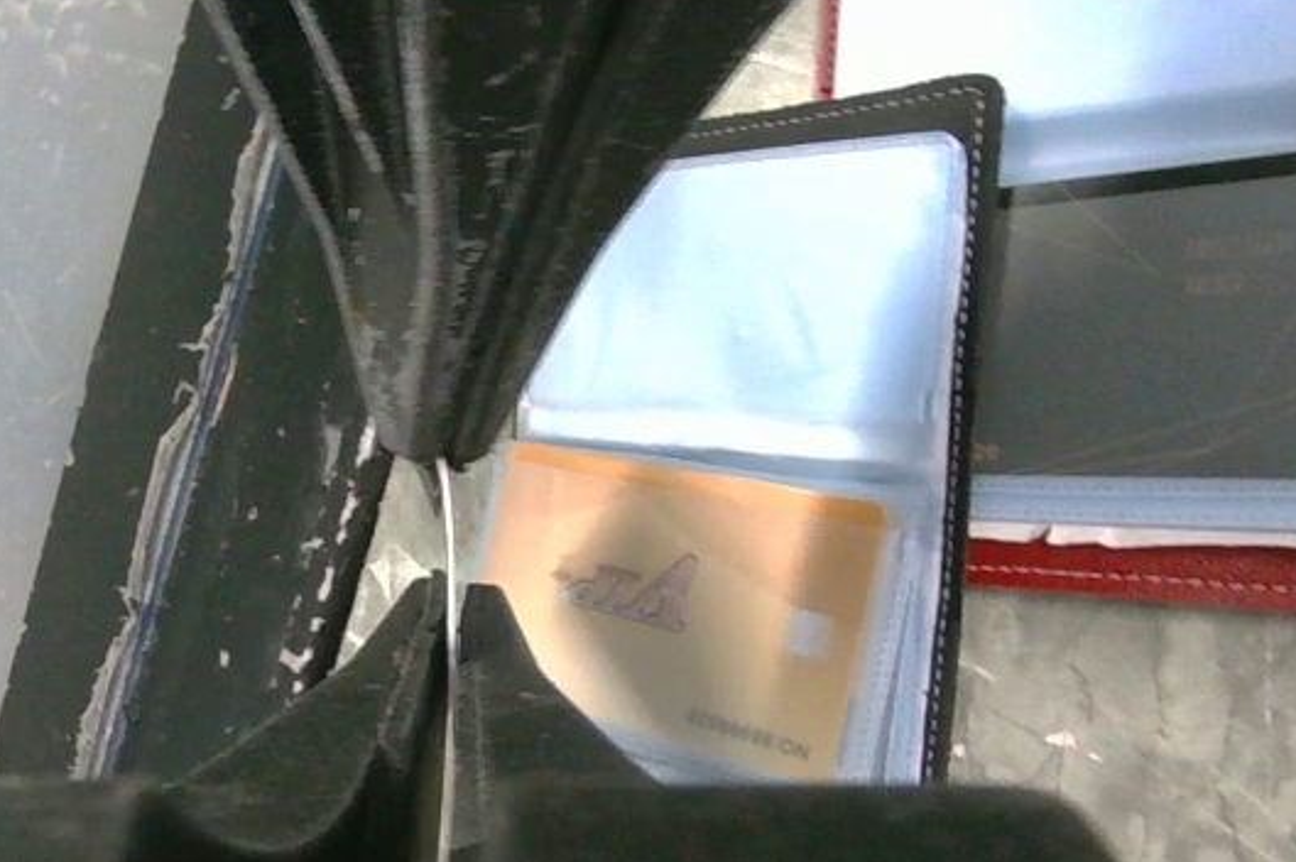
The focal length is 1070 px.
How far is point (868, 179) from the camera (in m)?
0.202
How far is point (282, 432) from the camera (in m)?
0.298
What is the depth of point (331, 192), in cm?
12.7
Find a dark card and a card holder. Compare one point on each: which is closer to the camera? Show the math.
Dark card: pixel (1191, 299), depth ≈ 17.8 cm
Card holder: pixel (745, 415), depth ≈ 21.7 cm
Compare the depths: 17.8 < 21.7
Closer: dark card
